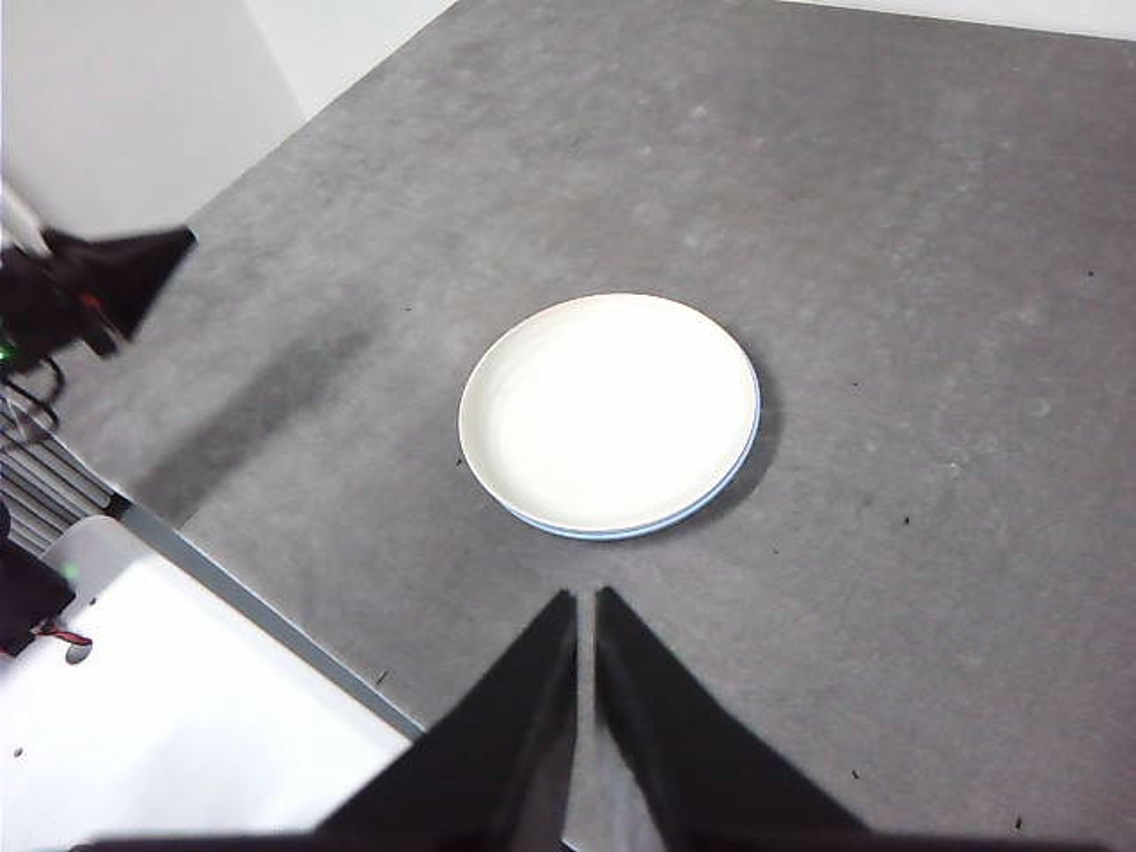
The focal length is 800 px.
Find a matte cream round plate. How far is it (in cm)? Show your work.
Position in the image: (607, 414)
Edge pixels: (512, 512), (708, 316)
Apparent size = √((708 − 512)² + (512 − 316)²) = 277 px
Actual size ≈ 19.4 cm
Distance = focal length × actual size / apparent size = 800 × 19.4 / 277 = 56.0 cm
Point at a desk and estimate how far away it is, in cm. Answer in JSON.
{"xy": [923, 267], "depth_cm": 58.4}
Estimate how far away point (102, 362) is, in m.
0.725
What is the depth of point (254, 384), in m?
0.666
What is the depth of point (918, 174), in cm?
64.0
